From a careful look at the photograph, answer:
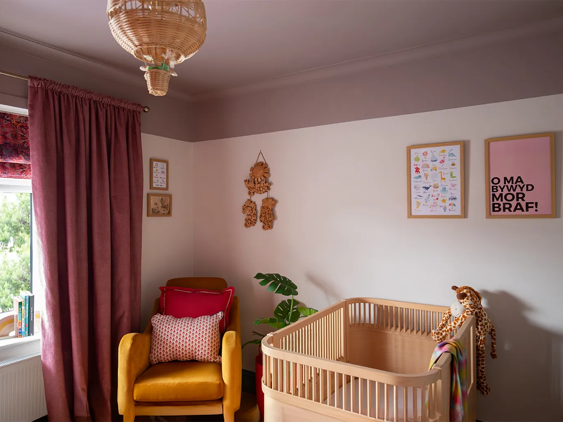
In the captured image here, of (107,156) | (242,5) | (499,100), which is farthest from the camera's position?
(107,156)

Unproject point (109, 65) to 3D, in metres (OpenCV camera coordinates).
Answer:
(-1.23, -1.04, 2.80)

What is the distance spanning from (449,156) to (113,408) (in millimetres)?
2839

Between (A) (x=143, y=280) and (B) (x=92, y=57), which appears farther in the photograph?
(A) (x=143, y=280)

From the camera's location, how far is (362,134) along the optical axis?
9.16ft

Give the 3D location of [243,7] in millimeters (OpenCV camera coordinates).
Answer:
(-194, -1044, 2016)

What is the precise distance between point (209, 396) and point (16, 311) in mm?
1437

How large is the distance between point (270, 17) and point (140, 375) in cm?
226

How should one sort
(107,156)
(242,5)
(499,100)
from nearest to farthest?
(242,5), (499,100), (107,156)

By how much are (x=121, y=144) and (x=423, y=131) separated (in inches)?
83.1

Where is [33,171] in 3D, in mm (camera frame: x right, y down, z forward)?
(-1512, -243, 2377)

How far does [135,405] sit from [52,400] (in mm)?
552

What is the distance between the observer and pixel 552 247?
224cm

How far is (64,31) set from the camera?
2249 millimetres

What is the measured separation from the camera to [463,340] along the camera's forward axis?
1.90 meters

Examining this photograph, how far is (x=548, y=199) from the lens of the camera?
7.33 ft

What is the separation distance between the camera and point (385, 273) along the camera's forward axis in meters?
2.71

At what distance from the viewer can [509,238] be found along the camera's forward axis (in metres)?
2.34

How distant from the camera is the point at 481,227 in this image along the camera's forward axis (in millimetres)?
2415

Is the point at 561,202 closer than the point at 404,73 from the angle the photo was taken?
Yes

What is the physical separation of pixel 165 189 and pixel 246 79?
3.76 feet

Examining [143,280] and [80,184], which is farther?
[143,280]

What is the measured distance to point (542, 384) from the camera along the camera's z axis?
2268 mm
